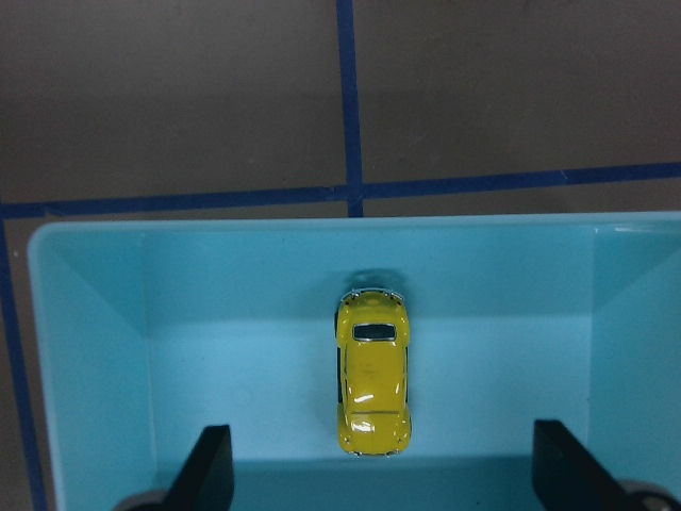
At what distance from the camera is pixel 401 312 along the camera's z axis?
30.0 centimetres

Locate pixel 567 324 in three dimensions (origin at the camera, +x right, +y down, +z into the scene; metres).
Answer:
(0.146, 0.047, 0.324)

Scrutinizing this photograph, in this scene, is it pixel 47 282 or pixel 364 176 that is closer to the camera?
pixel 47 282

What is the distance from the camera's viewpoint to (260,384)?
33.1 centimetres

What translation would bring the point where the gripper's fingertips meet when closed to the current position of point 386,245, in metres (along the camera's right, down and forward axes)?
(0.015, -0.064, 0.159)

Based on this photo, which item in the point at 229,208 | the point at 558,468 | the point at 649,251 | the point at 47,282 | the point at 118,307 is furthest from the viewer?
the point at 229,208

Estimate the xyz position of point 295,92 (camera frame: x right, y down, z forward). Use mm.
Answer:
(-33, -103, 316)

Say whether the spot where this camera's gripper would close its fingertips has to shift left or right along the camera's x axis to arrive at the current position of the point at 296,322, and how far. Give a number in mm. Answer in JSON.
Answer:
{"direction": "left", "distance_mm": 44}

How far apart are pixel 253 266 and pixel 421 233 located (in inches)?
4.38

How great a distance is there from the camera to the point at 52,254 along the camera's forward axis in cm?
24.1

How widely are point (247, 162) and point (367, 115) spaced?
0.084m

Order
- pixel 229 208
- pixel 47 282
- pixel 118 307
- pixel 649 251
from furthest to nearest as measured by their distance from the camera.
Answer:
pixel 229 208 → pixel 118 307 → pixel 649 251 → pixel 47 282

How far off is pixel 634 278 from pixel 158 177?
302 millimetres

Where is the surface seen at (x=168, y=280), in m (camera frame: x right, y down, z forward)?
(-0.117, 0.019, 0.323)

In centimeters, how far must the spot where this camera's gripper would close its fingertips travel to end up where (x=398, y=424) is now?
15.0

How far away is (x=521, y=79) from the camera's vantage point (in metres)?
0.315

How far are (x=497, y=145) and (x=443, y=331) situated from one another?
0.126 metres

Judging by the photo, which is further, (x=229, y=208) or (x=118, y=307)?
(x=229, y=208)

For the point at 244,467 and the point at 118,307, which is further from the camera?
the point at 244,467

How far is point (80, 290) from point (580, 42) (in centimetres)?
33.4

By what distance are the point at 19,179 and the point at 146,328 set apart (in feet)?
0.423

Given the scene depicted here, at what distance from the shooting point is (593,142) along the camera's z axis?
1.043ft

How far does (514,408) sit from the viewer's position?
1.089ft

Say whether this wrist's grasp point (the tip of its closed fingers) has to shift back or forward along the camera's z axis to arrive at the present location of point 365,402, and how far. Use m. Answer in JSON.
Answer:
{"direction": "forward", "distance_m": 0.136}

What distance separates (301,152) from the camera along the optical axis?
0.319 meters

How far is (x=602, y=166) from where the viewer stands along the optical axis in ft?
1.046

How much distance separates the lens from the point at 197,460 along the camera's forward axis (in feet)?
0.403
